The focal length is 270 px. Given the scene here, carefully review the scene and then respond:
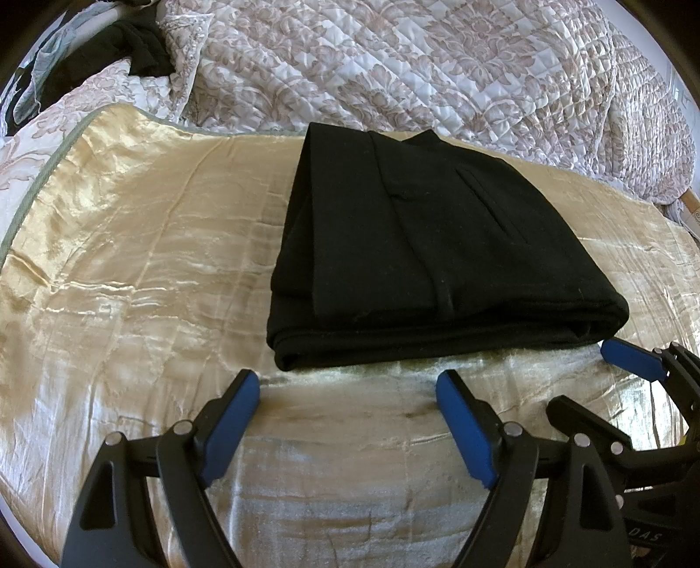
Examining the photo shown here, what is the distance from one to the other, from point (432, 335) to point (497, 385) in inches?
1.73

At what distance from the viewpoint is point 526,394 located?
10.5 cm

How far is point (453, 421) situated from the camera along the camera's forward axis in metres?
0.088

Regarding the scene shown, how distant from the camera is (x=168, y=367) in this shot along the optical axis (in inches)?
4.25

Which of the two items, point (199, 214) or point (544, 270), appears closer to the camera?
point (544, 270)

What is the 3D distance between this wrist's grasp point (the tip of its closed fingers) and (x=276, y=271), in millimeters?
59

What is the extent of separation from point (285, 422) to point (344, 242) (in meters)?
0.086

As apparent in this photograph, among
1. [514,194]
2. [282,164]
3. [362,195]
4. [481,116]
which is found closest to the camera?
[362,195]

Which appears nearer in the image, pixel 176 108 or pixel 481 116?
pixel 176 108

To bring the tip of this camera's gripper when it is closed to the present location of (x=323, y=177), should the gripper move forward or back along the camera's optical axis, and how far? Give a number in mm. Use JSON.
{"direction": "forward", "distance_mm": 29}

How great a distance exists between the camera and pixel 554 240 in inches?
5.39

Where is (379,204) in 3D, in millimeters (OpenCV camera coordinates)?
(20, -55, 148)

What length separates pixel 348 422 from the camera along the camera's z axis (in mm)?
102

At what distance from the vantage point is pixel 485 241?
12.9 cm

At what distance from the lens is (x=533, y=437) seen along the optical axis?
6.1cm

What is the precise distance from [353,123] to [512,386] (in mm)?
409

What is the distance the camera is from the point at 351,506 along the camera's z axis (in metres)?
0.080

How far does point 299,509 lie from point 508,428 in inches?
3.17

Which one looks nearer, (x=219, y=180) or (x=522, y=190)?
(x=522, y=190)

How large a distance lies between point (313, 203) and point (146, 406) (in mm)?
141

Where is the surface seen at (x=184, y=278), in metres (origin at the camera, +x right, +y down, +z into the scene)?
(-0.100, -0.013, 0.144)

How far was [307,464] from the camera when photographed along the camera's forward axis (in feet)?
0.295

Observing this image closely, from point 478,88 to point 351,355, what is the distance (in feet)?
1.506

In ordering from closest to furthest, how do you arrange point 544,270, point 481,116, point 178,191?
point 544,270 → point 178,191 → point 481,116

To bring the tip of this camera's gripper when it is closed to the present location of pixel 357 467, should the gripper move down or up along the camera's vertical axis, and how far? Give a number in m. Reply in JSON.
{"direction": "down", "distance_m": 0.031}

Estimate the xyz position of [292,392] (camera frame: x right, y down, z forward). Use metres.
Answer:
(-0.023, 0.040, 0.110)

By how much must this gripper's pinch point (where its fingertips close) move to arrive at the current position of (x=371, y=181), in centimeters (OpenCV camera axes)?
(1.7, -11.0, 3.0)
